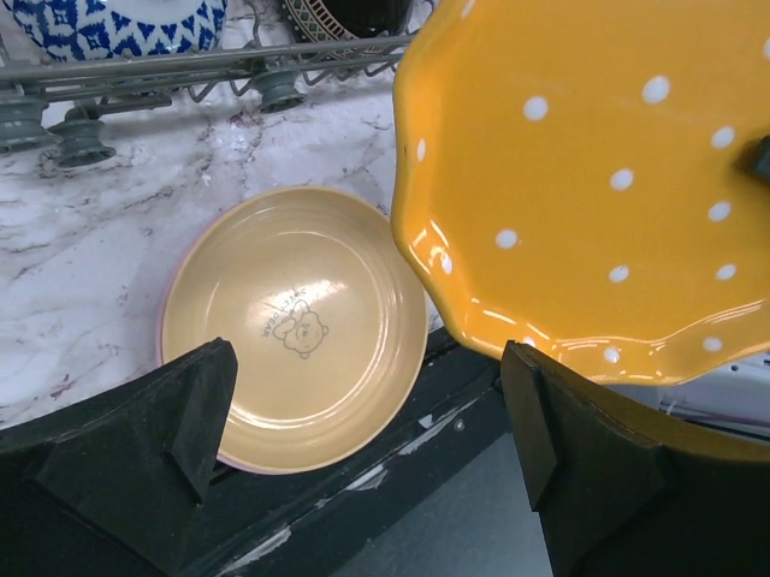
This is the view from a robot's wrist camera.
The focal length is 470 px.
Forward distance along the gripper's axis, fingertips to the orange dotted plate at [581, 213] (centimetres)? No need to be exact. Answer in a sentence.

Only counting the approach direction, the orange dotted plate at [581, 213] is forward of the fingertip plane by 6 centimetres.

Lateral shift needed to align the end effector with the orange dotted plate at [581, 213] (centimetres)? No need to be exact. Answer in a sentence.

Laterally, the orange dotted plate at [581, 213] lies away from the gripper tips by 8 centimetres to the right.

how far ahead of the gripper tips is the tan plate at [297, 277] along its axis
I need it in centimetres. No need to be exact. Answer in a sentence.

The forward distance from the fingertips along the approach axis to the tan plate at [297, 277] is 15 centimetres.

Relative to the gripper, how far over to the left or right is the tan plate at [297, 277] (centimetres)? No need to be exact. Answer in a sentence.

The left/right gap between the gripper fingers and the tan plate at [297, 277] measures 6 centimetres to the left.

